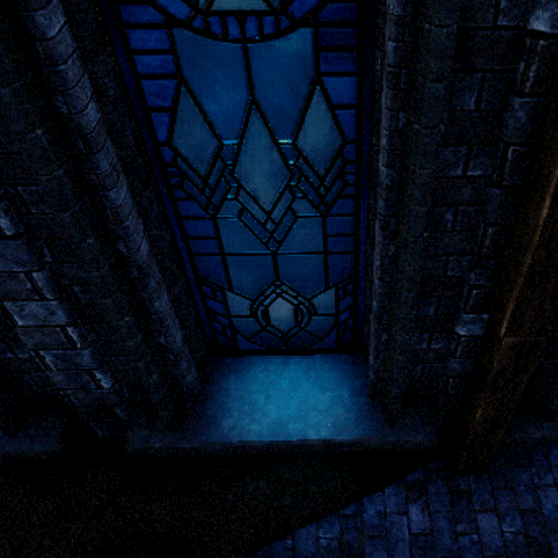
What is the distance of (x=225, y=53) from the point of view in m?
2.84

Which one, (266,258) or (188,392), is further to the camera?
(188,392)

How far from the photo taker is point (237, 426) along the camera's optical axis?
414 cm

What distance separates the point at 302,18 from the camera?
2691 mm

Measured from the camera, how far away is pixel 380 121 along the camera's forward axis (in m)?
2.88

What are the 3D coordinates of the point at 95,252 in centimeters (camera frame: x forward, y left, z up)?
(295, 94, 12)

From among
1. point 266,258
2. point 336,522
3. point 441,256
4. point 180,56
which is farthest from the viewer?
point 336,522

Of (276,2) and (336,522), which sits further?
(336,522)

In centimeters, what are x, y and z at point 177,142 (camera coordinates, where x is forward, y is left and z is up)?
(321, 55, 76)

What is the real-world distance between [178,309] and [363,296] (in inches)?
54.4

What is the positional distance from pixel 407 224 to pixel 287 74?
3.29 feet

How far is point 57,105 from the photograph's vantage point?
8.55ft

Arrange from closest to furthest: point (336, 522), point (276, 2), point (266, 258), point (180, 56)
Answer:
point (276, 2), point (180, 56), point (266, 258), point (336, 522)

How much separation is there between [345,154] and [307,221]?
540 mm

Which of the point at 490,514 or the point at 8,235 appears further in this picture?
the point at 490,514

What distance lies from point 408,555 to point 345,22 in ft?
12.0

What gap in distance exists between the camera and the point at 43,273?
336 centimetres

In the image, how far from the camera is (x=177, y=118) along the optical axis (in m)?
3.10

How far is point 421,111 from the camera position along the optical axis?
7.41 feet

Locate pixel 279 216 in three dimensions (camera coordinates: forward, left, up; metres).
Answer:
(3.50, -0.03, 0.39)

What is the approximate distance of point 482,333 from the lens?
3.47 m

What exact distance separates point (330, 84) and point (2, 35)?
4.79ft

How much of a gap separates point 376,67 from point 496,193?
2.92ft
